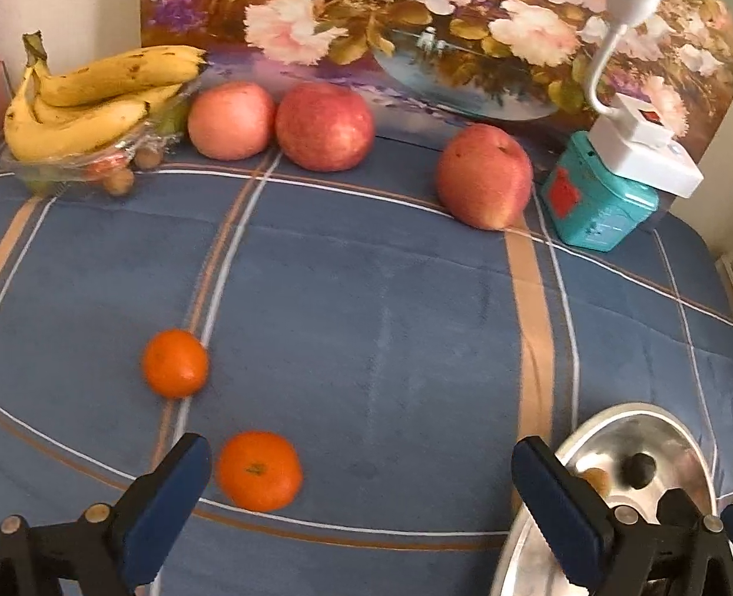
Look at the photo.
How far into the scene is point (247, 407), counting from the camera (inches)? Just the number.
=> 7.0
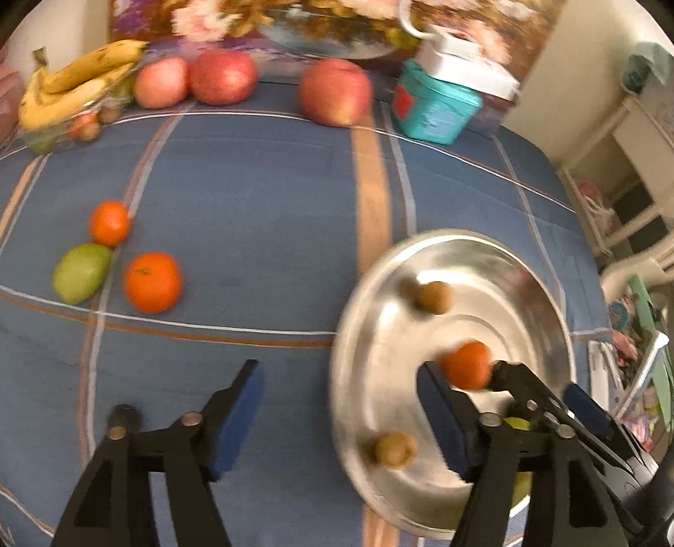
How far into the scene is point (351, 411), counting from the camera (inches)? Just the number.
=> 5.3
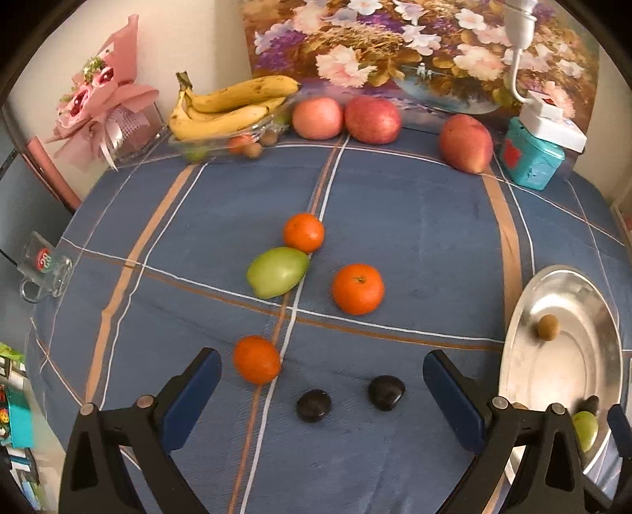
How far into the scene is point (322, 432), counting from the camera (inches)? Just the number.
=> 6.1
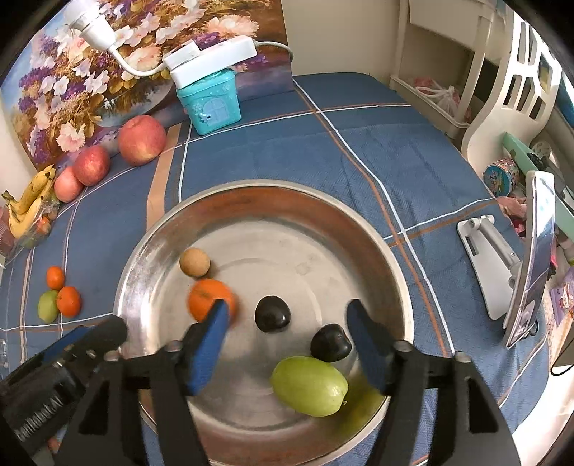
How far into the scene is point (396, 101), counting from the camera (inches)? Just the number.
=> 11.7
